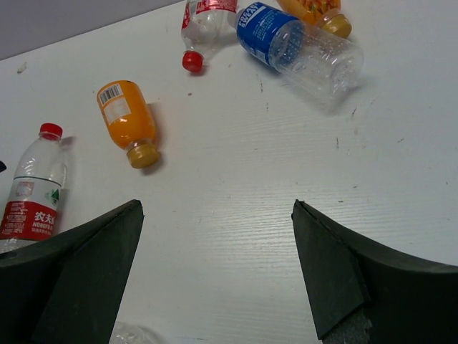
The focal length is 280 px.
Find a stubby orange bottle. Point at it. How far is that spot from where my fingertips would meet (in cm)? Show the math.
Where the fingertips would meet: at (217, 207), depth ≈ 14.9 cm
Stubby orange bottle: at (126, 114), depth ≈ 37.1 cm
Ahead = object depth - fingertip depth = 37.1 - 14.9 = 22.2 cm
Right of the fingertips ≈ -13.0 cm
Down from the fingertips ≈ -9.9 cm
Distance = sqrt(ahead^2 + right^2 + down^2) = sqrt(22.2^2 + (-13.0)^2 + (-9.9)^2) = 27.6 cm
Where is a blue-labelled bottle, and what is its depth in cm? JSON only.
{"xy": [320, 61], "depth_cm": 31.4}
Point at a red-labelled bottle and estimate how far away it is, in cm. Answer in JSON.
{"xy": [40, 175], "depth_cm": 41.1}
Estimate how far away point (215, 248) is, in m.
0.33
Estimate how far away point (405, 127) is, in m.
0.30
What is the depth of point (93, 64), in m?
0.54
